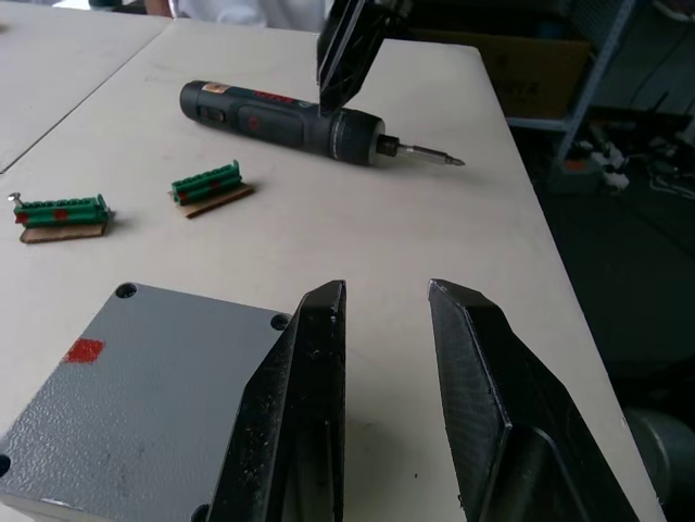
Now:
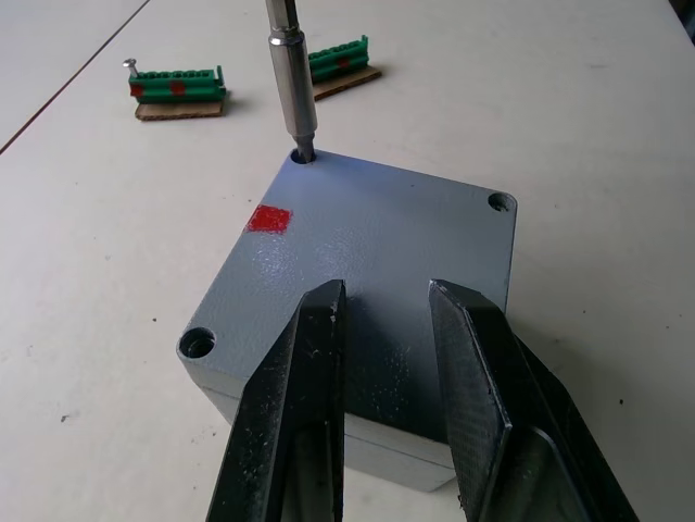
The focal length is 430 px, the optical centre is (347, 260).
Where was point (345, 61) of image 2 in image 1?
[217, 183]
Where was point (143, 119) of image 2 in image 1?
[28, 242]
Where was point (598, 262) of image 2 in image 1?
[415, 351]
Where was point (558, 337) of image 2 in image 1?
[371, 422]
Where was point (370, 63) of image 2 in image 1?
[244, 181]
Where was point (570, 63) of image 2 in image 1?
[417, 174]
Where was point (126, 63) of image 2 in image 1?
[11, 197]
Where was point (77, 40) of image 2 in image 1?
out of view
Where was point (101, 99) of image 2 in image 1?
out of view
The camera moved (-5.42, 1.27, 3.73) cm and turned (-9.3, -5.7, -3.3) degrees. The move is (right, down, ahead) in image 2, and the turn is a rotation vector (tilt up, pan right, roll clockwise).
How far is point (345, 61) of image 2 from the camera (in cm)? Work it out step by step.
Same point in image 1: (217, 183)
Lens distortion: small
Without the rotation = (217, 183) rotated by (9.3, 5.7, 3.3) degrees = (265, 105)
Shift in x = 265 - 345 = -80 px
Pixels from centre = 265 - 347 = -82 px
Depth = (focal length × move right - pixels from centre × move ahead) / shift = (430 × (-5.42) - (-82) × 3.73) / (-80) = (-2330.6 - (-305.86)) / (-80) = -2024.74 / (-80) = 25.3 cm
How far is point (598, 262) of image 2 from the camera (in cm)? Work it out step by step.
Same point in image 1: (415, 351)
Lens distortion: small
Without the rotation = (415, 351) rotated by (9.3, 5.7, 3.3) degrees = (454, 286)
Shift in x = 454 - 598 = -144 px
Pixels from centre = 454 - 347 = 107 px
Depth = (focal length × move right - pixels from centre × move ahead) / shift = (430 × (-5.42) - 107 × 3.73) / (-144) = (-2330.6 - 399.11) / (-144) = -2729.71 / (-144) = 19.0 cm
